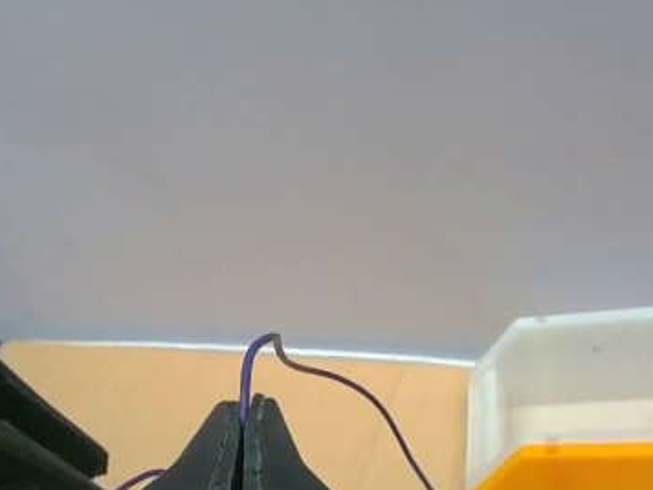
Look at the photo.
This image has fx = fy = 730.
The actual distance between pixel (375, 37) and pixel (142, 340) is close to 426 mm.
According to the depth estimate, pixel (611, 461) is 393 mm from the camera.
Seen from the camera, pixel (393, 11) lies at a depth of 458 mm.
